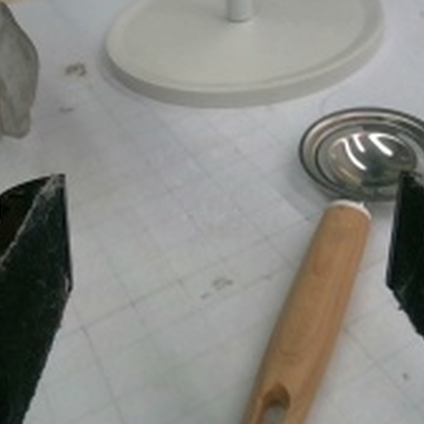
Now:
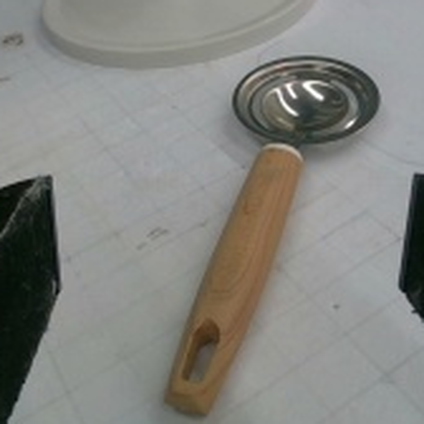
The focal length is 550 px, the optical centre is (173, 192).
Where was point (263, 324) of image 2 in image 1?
[330, 389]
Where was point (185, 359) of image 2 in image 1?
[254, 422]
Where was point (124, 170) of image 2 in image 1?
[188, 214]
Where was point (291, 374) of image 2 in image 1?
out of view
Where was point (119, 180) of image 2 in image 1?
[183, 224]
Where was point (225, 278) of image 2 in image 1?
[295, 341]
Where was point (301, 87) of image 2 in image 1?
[368, 139]
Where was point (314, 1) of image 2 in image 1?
[379, 46]
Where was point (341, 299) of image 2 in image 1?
[411, 368]
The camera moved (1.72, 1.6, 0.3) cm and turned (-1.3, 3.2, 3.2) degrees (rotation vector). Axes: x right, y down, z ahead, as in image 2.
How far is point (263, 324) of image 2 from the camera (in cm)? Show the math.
Same point in image 1: (330, 389)
Lens distortion: small
Corrected for the turn = (330, 389) rotated by (1.3, -3.2, -3.2) degrees = (306, 364)
Shift in x = 306 - 263 = 43 px
Pixels from centre = 306 - 173 = 133 px
Depth = (focal length * move right - pixels from centre * move ahead) / shift = (550 * 1.72 - 133 * 0.3) / 43 = (946 - 39.9) / 43 = 906.1 / 43 = 21.1 cm
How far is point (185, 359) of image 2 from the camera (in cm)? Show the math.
Same point in image 1: (254, 422)
Lens distortion: small
Corrected for the turn = (254, 422) rotated by (1.3, -3.2, -3.2) degrees = (234, 402)
Shift in x = 234 - 185 = 49 px
Pixels from centre = 234 - 173 = 61 px
Depth = (focal length * move right - pixels from centre * move ahead) / shift = (550 * 1.72 - 61 * 0.3) / 49 = (946 - 18.3) / 49 = 927.7 / 49 = 18.9 cm
